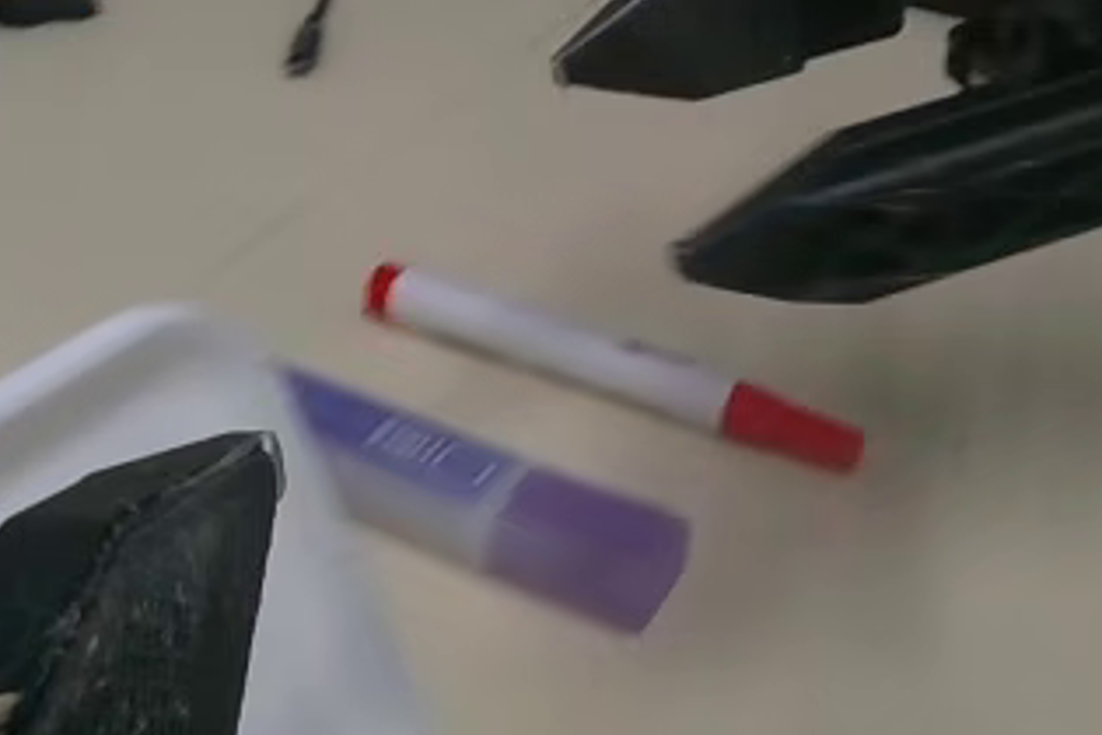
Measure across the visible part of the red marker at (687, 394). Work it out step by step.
True span ≈ 12.7 cm
Endpoints: (370, 284), (863, 455)
Span in the image = √((863 - 370)² + (455 - 284)²) = 522 px
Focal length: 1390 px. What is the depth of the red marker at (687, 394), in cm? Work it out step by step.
Depth = focal length · true span / span in the image = 1390 · 12.7 / 522 = 33.8 cm
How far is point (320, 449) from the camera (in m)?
0.281
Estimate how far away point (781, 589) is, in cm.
27.8
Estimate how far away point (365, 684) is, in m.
0.201
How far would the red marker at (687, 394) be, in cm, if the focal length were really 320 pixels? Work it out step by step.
Depth = focal length · true span / span in the image = 320 · 12.7 / 522 = 7.8 cm
